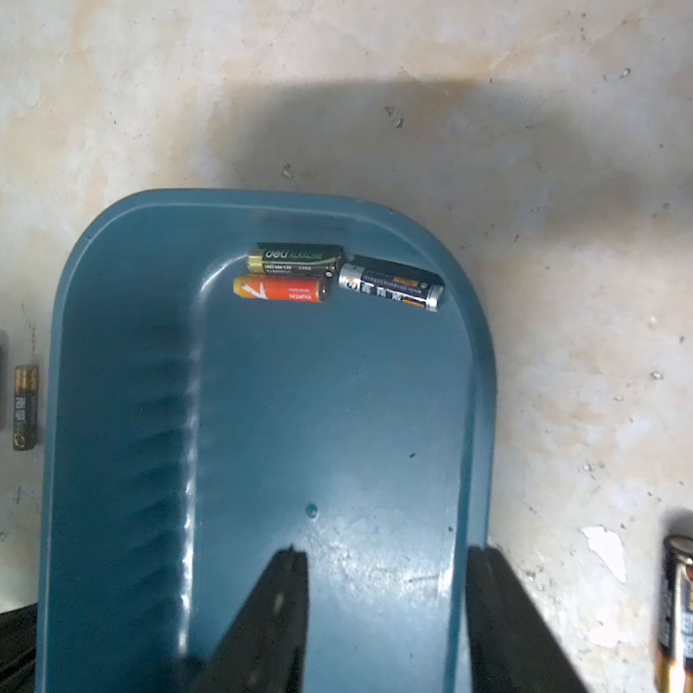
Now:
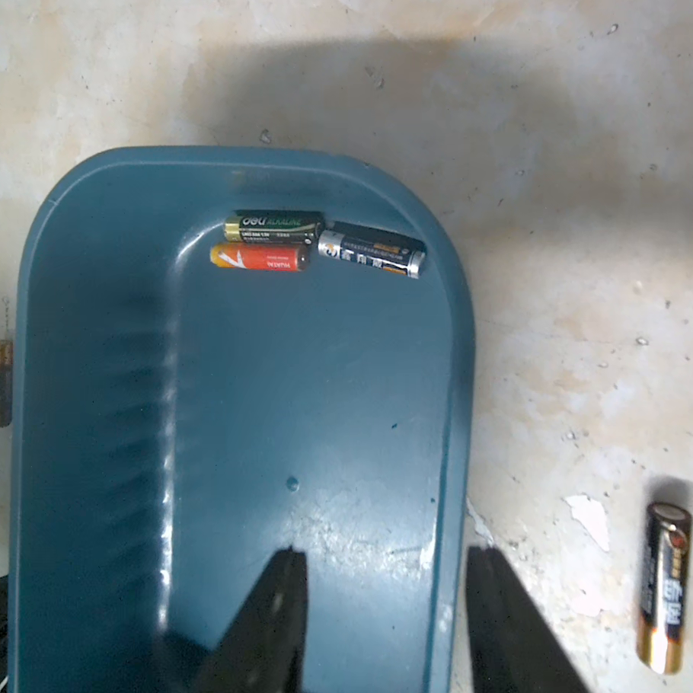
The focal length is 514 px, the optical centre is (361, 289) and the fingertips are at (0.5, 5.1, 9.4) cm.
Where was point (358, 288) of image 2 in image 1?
[377, 319]
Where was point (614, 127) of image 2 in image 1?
[628, 167]
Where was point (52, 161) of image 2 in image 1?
[80, 193]
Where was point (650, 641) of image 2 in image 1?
[668, 674]
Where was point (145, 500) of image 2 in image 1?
[168, 525]
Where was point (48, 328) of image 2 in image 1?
[79, 357]
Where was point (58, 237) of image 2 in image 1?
[91, 271]
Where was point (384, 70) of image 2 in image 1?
[403, 110]
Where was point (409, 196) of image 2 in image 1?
[427, 237]
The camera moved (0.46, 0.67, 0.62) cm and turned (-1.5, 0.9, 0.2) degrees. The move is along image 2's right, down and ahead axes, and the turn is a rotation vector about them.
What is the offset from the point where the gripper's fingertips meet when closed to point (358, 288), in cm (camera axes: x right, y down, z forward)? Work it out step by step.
Same point in image 1: (377, 319)
Lens distortion: small, but non-square pixels can throw off triangulation
Estimated depth ≈ 20.7 cm
Right of the camera = (x - centre x) × depth / focal length = (358 - 361) × 20.7 / 514 = -0.1 cm
Down from the camera = (y - centre y) × depth / focal length = (288 - 289) × 20.7 / 514 = 0.0 cm
Offset = (right, down, depth) - fingertips = (-0.1, 0.0, 20.7) - (0.5, 5.1, 9.4) = (-0.6, -5.1, 11.3) cm
Would the fingertips close on that exact spot? no
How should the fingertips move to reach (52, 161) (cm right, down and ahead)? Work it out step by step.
Same point in image 1: (80, 193)
Lens distortion: small, but non-square pixels can throw off triangulation
Estimated depth ≈ 26.2 cm
Right of the camera ≈ -15.8 cm
Down from the camera ≈ -6.1 cm
Offset = (right, down, depth) - fingertips = (-15.8, -6.1, 26.2) - (0.5, 5.1, 9.4) = (-16.3, -11.2, 16.8) cm
Would the fingertips close on that exact spot? no
